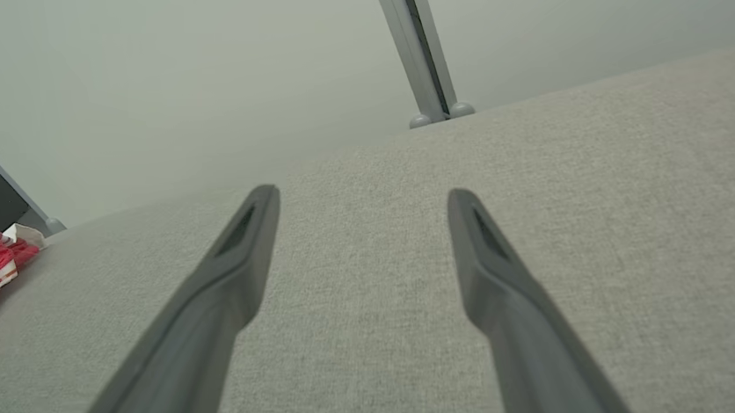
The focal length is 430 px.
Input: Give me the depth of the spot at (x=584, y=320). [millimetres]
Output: 195 mm
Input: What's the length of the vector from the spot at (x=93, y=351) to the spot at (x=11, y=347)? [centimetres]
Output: 12.3 cm
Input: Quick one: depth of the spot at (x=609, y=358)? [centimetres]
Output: 17.9 cm
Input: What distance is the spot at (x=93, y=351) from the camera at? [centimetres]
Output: 31.5 cm
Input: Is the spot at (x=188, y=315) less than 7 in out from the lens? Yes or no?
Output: yes
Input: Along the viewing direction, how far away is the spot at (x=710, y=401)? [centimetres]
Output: 15.5 cm
